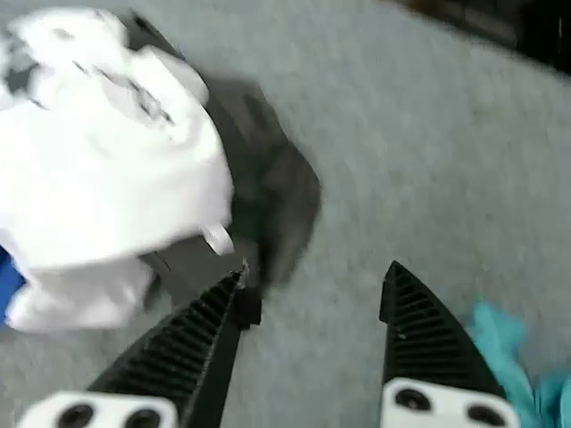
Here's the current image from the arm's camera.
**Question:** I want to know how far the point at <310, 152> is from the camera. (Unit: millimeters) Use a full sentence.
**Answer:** The image puts the point at <310, 152> at a depth of 338 mm.

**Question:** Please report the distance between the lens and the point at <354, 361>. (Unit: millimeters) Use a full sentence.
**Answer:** The point at <354, 361> lies at roughly 305 mm from the camera.

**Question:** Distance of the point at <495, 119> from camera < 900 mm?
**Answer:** Yes.

